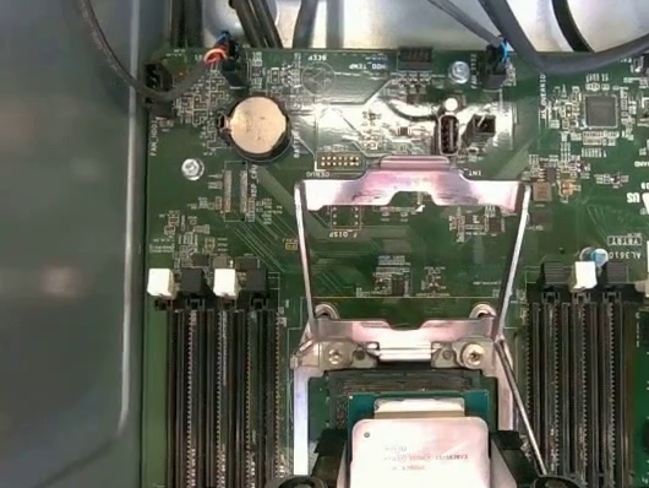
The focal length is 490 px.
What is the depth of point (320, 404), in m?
0.165
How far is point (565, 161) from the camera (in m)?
0.174
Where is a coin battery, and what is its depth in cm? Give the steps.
Position in the image: (258, 125)
Endpoints: (233, 103), (283, 152)
Apparent size = √((283 - 233)² + (152 - 103)²) = 70 px
Actual size ≈ 2.4 cm
Distance = focal length × actual size / apparent size = 490 × 2.4 / 70 = 16.8 cm
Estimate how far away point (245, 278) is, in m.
0.154
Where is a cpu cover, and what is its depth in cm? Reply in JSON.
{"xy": [410, 188], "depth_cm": 12.5}
